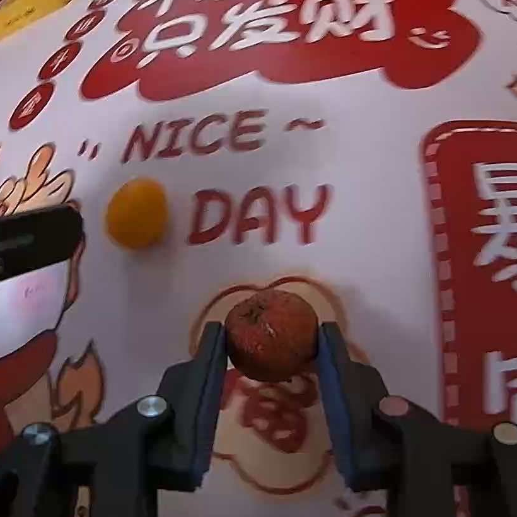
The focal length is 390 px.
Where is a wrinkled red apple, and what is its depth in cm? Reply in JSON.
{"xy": [274, 326], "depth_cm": 11.3}
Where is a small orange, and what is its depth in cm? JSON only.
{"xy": [137, 209], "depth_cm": 17.5}
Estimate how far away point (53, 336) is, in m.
0.181
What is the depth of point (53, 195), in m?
0.232
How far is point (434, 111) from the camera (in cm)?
19.5
